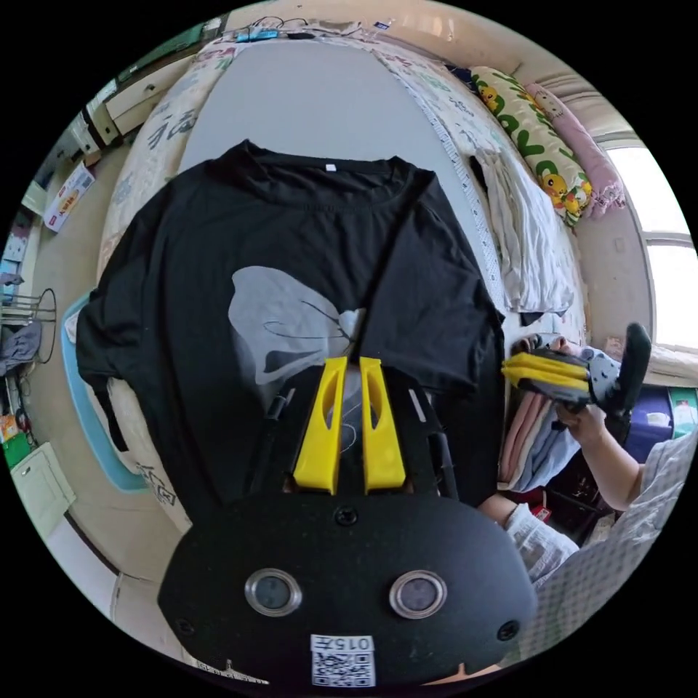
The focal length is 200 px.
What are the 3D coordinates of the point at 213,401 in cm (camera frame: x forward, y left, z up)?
(17.6, 14.0, -4.6)

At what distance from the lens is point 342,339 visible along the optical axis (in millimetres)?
212

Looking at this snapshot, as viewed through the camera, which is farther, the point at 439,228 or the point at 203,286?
the point at 439,228

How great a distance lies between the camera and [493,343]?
28.1 centimetres

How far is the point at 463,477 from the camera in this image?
0.293 meters

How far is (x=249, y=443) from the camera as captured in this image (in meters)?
0.189

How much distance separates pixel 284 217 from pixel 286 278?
0.072 metres

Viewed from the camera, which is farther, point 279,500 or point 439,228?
point 439,228

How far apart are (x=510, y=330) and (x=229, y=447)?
0.494 meters

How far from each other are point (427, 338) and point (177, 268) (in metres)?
0.296

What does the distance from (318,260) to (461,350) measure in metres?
0.218

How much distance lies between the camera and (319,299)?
203 millimetres

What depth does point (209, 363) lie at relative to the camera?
0.174 metres

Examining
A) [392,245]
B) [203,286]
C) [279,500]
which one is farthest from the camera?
[392,245]

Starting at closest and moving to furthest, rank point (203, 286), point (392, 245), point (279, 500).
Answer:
1. point (279, 500)
2. point (203, 286)
3. point (392, 245)

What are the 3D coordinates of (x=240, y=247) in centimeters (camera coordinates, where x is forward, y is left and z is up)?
(17.3, 11.4, 11.1)

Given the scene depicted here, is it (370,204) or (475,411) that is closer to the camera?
(370,204)

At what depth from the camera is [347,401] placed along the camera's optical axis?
0.216 meters

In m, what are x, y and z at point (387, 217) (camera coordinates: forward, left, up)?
(0.216, -0.046, 0.173)

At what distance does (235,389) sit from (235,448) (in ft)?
0.220

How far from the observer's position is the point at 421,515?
44mm

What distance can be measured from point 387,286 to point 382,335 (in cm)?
5.7

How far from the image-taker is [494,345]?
0.931 ft
